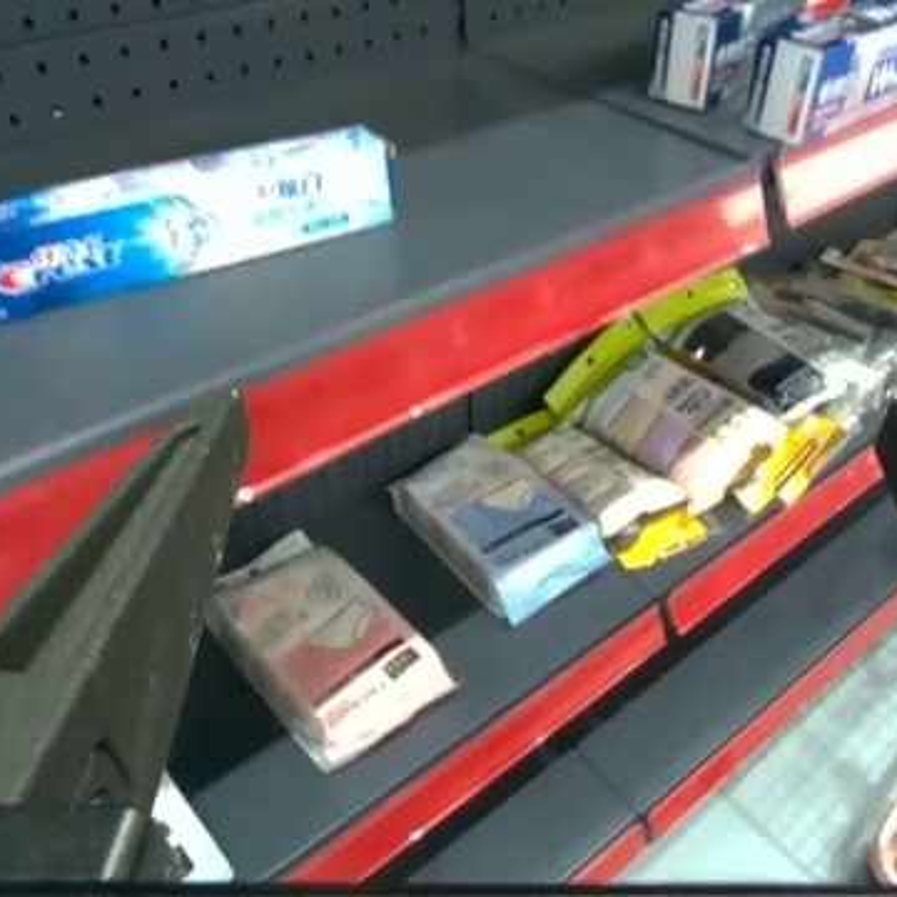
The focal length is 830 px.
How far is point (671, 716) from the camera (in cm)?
112.5
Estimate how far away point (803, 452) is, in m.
0.858
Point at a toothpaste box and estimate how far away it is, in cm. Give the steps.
Pixel: (68, 245)
Edge pixels: (150, 168), (174, 277)
Apparent size = sqrt((174 - 150)^2 + (277 - 168)^2) = 112 px
Real size ≈ 5.0 cm
Depth = focal length * real size / apparent size = 830 * 5.0 / 112 = 37.1 cm
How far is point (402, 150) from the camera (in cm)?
50.6
